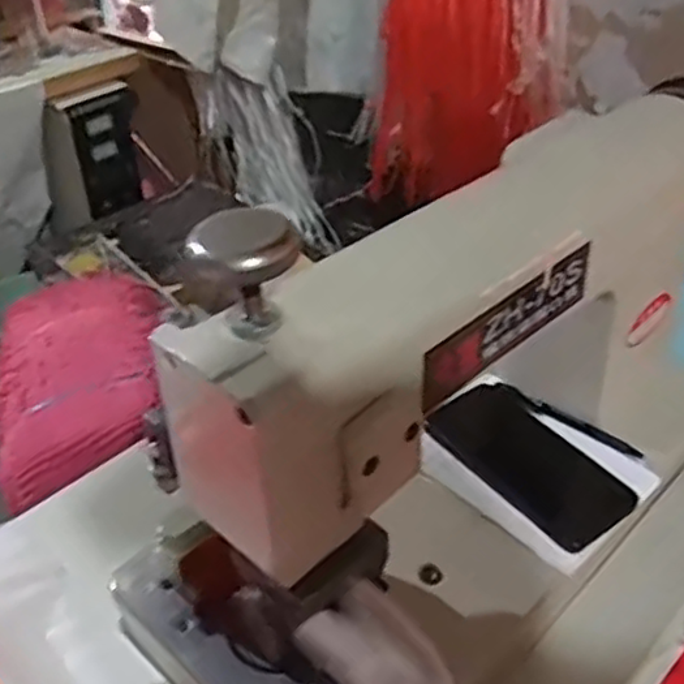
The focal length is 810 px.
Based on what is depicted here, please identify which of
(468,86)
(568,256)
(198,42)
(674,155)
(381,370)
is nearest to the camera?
(381,370)

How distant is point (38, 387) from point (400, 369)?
2.538 feet

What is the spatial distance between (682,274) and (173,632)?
498 mm

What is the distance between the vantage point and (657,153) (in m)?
0.639

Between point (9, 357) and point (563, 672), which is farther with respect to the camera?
point (9, 357)

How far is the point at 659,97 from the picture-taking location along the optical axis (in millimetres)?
629

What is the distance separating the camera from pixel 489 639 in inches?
21.25

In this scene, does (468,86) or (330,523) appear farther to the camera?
(468,86)

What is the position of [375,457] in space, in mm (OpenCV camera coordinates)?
(17, 59, 416)

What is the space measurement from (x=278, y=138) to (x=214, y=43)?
0.211 meters

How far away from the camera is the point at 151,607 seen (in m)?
0.553

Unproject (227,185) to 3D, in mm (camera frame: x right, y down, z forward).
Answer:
(-260, -354, 1839)

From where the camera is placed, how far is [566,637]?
549 millimetres

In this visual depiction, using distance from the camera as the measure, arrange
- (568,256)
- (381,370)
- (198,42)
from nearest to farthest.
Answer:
(381,370)
(568,256)
(198,42)

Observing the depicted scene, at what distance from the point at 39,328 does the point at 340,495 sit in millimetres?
886

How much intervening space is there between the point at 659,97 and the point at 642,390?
0.232m

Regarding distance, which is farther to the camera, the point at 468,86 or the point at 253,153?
the point at 253,153

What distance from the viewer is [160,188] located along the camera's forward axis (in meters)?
1.908

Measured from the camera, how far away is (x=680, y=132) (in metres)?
0.626

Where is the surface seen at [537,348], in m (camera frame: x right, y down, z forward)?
(0.159, 0.005, 0.658)

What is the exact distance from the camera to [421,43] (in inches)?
44.24

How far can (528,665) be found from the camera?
54.8cm

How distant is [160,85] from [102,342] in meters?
1.041
